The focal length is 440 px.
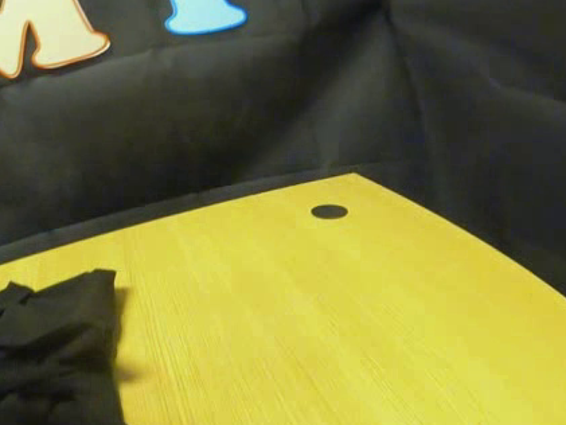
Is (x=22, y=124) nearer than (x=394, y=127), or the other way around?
(x=22, y=124)

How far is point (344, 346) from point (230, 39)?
2.431ft

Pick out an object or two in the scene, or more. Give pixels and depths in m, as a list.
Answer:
- garment [15,412]: 0.259 m
- table [406,358]: 0.357 m

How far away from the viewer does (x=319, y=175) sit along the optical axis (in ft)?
3.435

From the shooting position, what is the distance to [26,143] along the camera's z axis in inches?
29.97

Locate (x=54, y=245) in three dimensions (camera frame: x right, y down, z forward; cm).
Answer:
(-46.9, 6.2, 83.6)

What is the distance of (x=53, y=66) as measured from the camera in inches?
29.41

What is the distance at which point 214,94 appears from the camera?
89.4 cm

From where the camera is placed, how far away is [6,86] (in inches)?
28.22

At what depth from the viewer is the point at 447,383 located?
0.323 m

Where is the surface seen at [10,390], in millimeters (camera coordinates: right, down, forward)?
(-211, 153, 272)

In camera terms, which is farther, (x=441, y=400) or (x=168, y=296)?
(x=168, y=296)

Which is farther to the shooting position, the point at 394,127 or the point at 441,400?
the point at 394,127

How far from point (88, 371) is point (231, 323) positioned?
0.149 meters

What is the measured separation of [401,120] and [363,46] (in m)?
0.216

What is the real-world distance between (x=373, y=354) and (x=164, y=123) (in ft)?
2.233

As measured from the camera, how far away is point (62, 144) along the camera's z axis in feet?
2.606

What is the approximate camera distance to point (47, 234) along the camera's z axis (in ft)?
2.704
